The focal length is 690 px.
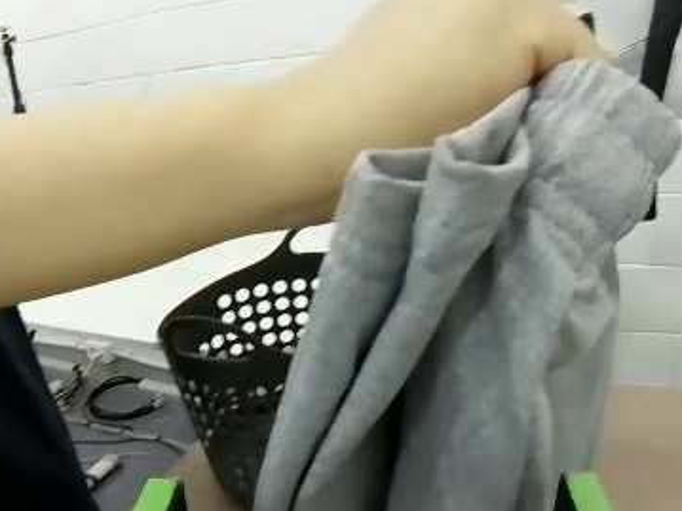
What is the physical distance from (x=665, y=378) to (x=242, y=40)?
1640mm

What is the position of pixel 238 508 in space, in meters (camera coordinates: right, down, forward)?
(-0.103, 0.267, 0.687)

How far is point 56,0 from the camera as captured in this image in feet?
7.203

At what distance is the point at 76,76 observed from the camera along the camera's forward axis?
226.7cm

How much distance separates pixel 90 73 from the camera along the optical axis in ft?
7.348

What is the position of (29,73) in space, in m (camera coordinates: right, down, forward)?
(-1.163, -0.695, 2.344)

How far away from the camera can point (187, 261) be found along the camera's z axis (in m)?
1.396

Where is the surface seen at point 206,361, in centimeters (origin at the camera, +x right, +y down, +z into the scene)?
(-11.4, 9.1, 57.3)

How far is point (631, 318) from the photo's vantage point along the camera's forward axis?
6.199 feet

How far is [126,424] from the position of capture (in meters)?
2.191

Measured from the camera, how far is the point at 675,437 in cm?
71.2

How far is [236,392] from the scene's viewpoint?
0.583 m

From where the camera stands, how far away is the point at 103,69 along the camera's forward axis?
2214 mm
